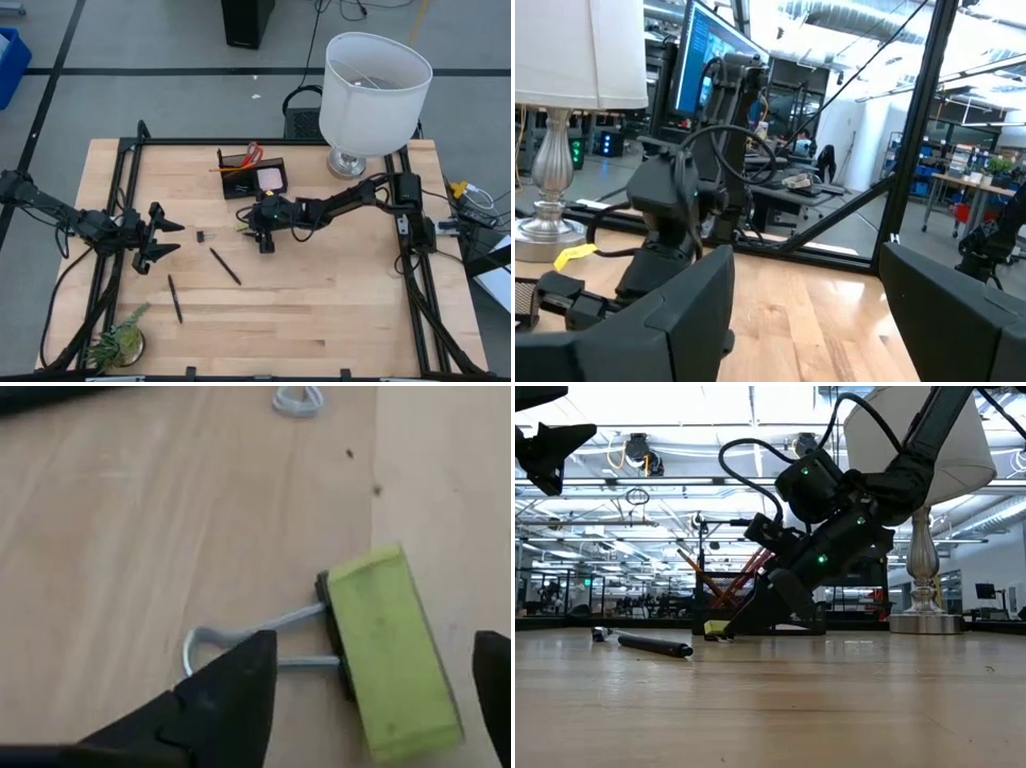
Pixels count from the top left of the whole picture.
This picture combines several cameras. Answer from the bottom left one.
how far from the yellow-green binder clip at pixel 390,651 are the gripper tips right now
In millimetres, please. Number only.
5
